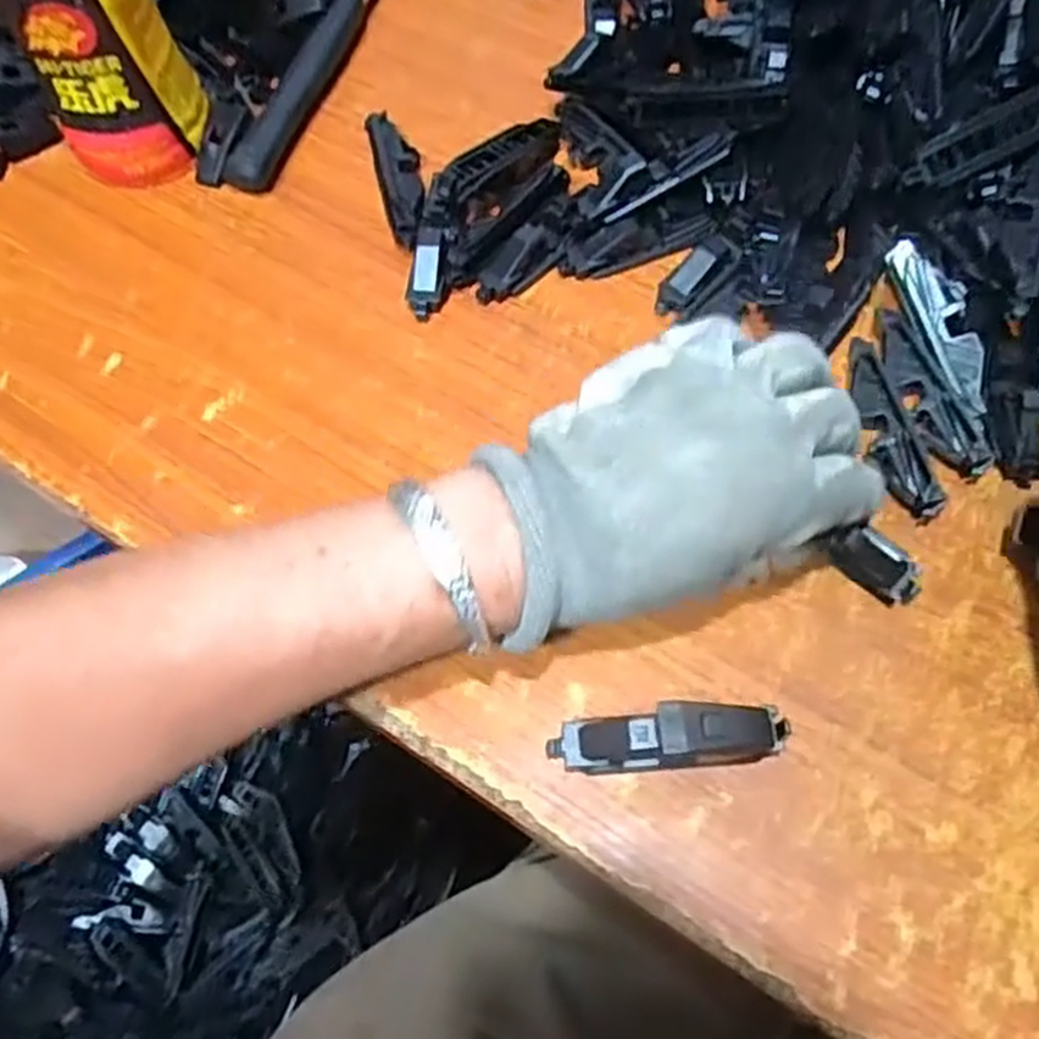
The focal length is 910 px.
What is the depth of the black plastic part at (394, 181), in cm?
43.7
